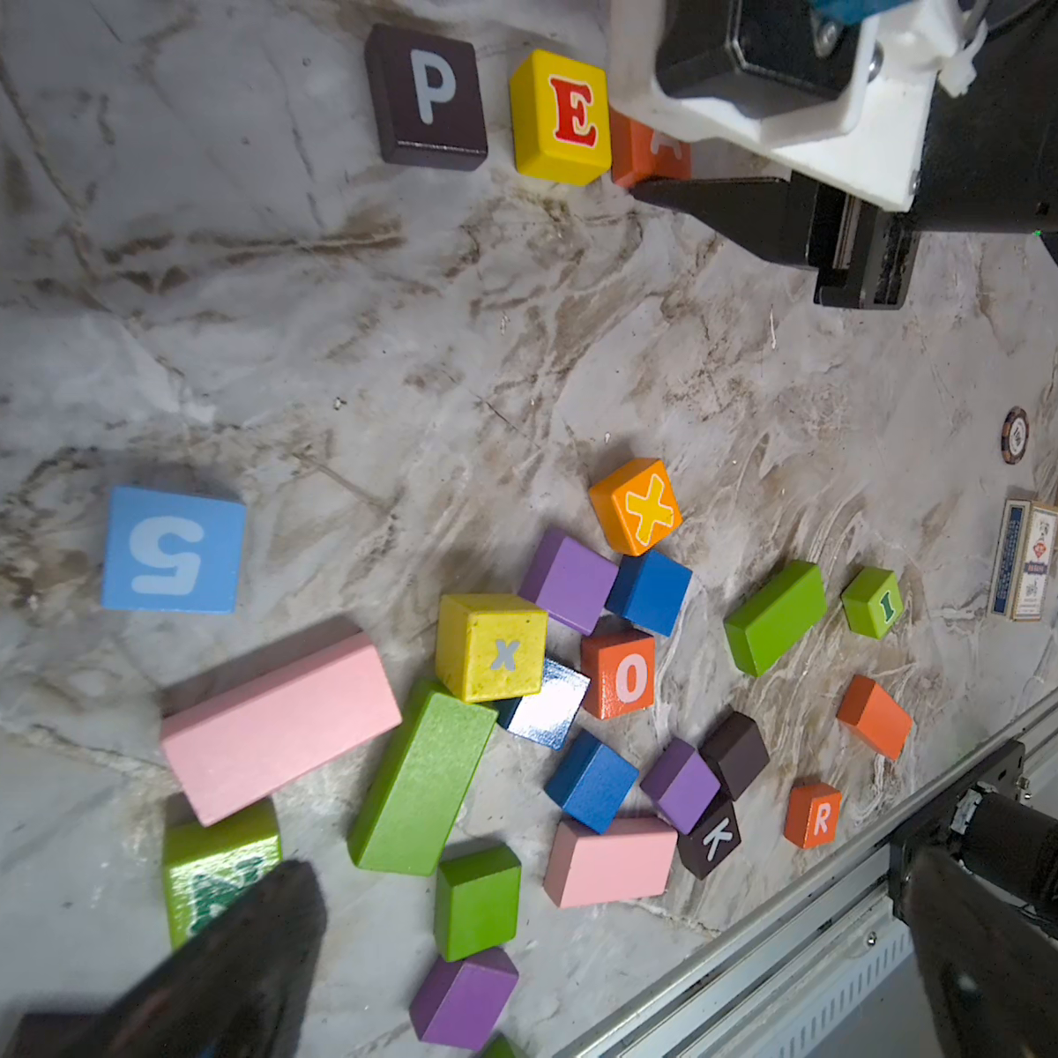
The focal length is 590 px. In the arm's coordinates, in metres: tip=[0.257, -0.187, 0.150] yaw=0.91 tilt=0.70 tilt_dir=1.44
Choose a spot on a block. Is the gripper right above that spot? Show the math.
Block: pixel (256, 736)
Where the gripper would land: (390, 664)
Error right in the picture ≈ -0.039 m
Error up in the picture ≈ -0.013 m
Picture right, in the arm's axes = (cos(yaw), sin(yaw)) = (cos(0.91), sin(0.91)) = (0.614, 0.790)
Picture up, in the arm's axes = (-sin(yaw), cos(yaw)) = (-0.790, 0.614)
Move = error right × picture right + error up × picture up = -0.039 × (0.614, 0.790) + (-0.013) × (-0.790, 0.614) = (-0.014, -0.039) m
Target = tip + move = (0.257, -0.187) + (-0.014, -0.039) = (0.243, -0.226) m
Length of the move = √((-0.014)² + (-0.039)²) = 0.041 m
Lined up (within 0.02 m)? 0.041 ≥ 0.02, so no
